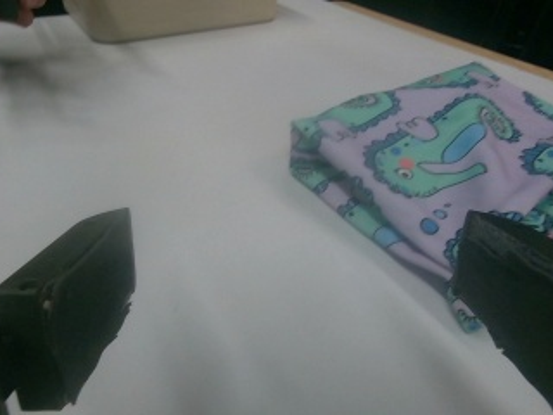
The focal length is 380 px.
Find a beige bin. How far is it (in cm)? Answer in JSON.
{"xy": [116, 21], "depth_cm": 40.4}
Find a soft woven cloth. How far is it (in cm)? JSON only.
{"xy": [439, 147], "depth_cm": 21.1}
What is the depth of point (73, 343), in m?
0.065
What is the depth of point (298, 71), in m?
0.373
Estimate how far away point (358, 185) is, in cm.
19.2
